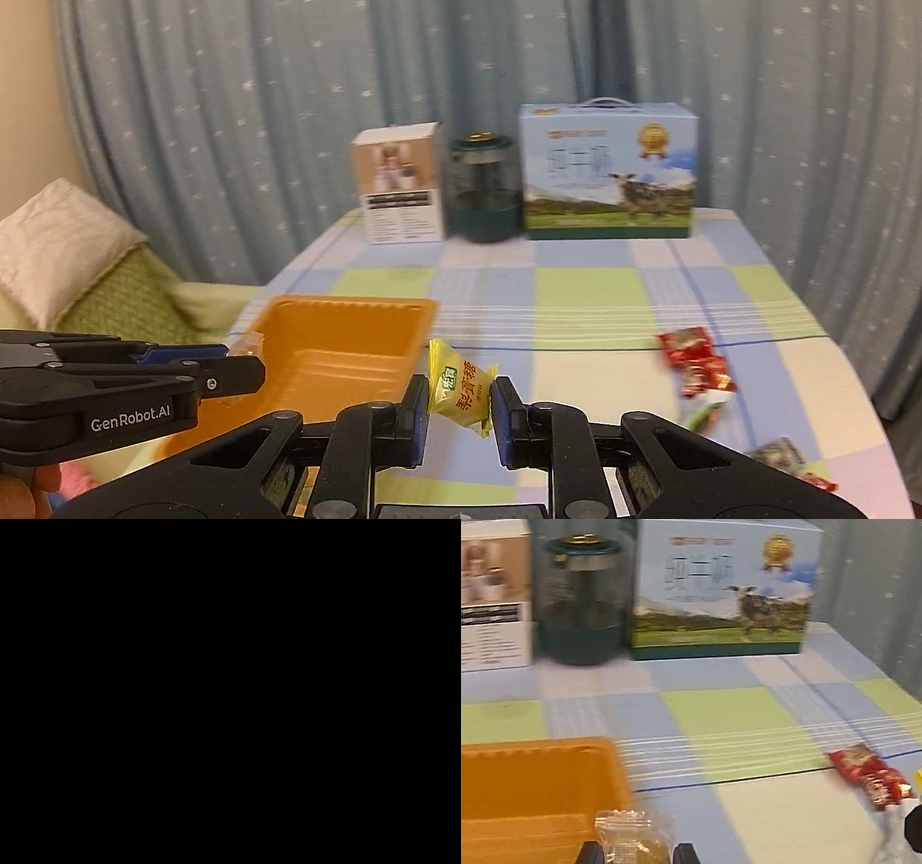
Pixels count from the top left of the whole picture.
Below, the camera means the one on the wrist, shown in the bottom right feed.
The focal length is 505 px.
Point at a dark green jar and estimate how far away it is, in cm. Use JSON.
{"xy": [582, 601], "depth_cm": 63.2}
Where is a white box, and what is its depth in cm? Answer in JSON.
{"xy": [478, 595], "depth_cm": 59.4}
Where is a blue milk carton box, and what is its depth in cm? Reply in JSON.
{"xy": [721, 582], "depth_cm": 66.6}
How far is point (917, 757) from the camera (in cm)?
55.1
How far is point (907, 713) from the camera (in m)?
0.634
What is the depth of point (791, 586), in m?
0.693
